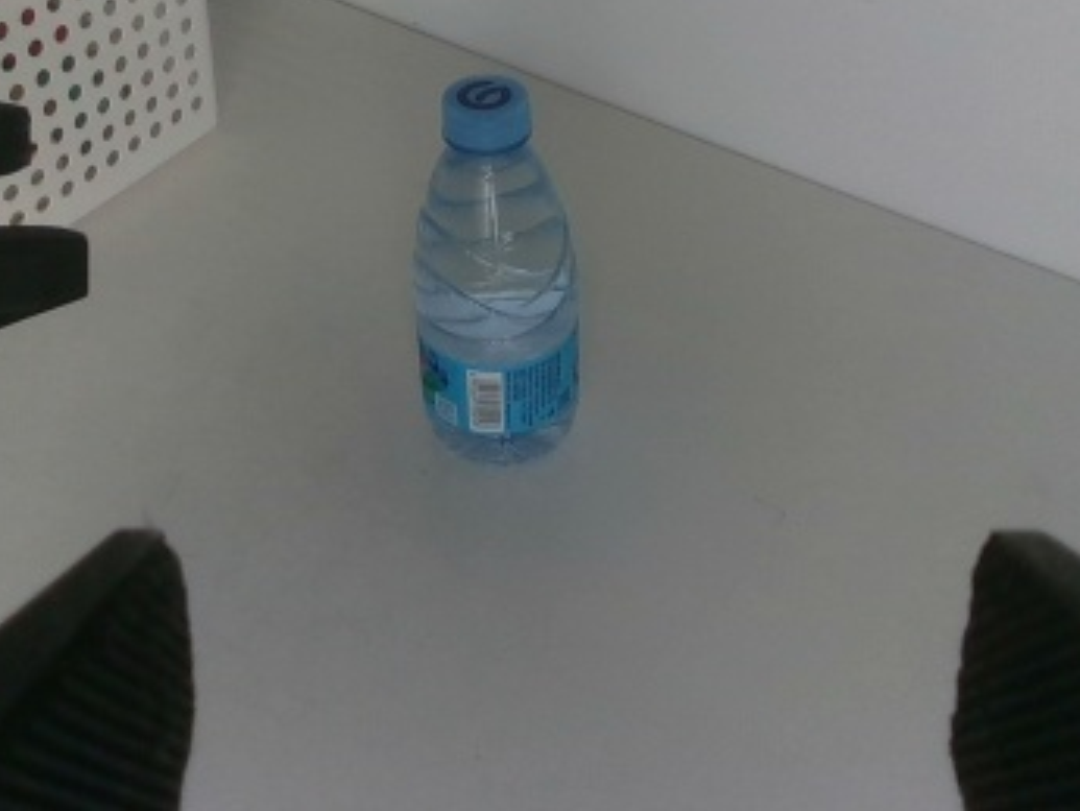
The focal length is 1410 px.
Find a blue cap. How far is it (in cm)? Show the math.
Location: (489, 120)
Endpoints: (442, 114), (530, 114)
Size in pixels = 530 - 442 = 88 px
True size ~ 3.0 cm
Depth = focal length * true size / size in pixels = 1410 * 3.0 / 88 = 48.1 cm
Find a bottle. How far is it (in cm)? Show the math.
Location: (496, 258)
Endpoints: (414, 269), (574, 269)
Size in pixels = 574 - 414 = 160 px
True size ~ 5.9 cm
Depth = focal length * true size / size in pixels = 1410 * 5.9 / 160 = 52.0 cm
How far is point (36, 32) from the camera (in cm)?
62.4
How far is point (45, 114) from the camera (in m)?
0.651
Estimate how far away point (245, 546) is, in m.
0.558
